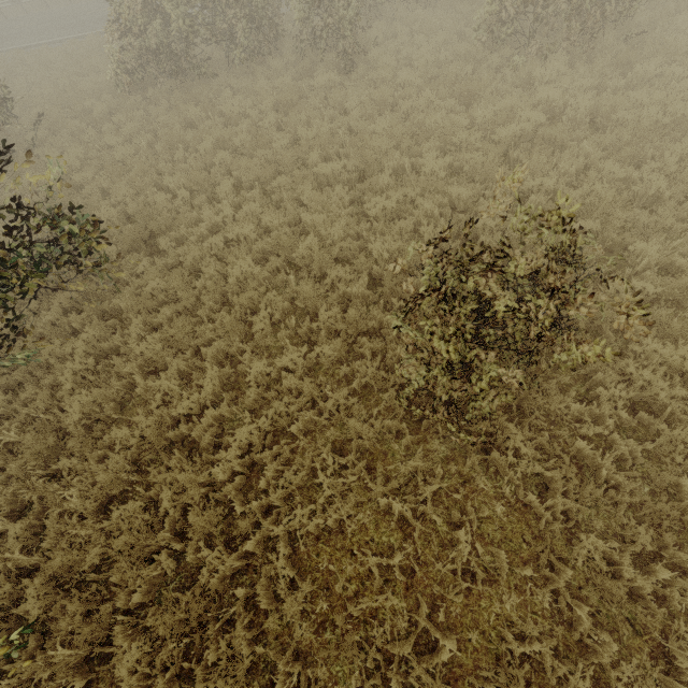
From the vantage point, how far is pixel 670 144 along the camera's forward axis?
671 cm

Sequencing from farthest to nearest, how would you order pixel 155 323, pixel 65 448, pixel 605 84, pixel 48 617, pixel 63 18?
pixel 63 18 > pixel 605 84 > pixel 155 323 > pixel 65 448 > pixel 48 617

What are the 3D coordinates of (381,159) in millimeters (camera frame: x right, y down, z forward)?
(883, -4388, 8188)

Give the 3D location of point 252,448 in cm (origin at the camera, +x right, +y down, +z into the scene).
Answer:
(-131, 149, 489)

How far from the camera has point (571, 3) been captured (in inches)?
338

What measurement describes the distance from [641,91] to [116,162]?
14075 millimetres

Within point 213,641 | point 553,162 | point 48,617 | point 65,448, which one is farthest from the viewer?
point 553,162

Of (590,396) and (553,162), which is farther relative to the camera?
(553,162)

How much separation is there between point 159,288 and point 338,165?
487cm

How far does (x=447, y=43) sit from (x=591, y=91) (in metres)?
5.22

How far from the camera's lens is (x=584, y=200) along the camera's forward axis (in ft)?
20.7

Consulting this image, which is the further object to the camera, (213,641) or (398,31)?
(398,31)

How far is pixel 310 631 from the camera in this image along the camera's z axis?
4000 mm

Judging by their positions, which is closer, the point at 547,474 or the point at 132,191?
the point at 547,474

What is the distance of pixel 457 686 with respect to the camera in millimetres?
3570

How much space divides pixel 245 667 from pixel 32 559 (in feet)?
11.3

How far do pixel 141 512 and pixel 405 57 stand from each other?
1413 cm

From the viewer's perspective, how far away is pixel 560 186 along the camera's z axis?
6.72m

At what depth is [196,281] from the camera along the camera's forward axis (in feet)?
22.9

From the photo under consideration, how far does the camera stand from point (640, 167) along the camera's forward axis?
7.12 m

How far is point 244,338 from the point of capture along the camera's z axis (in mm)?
6441

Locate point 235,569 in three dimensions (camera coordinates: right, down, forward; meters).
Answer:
(-1.37, 2.86, 4.36)
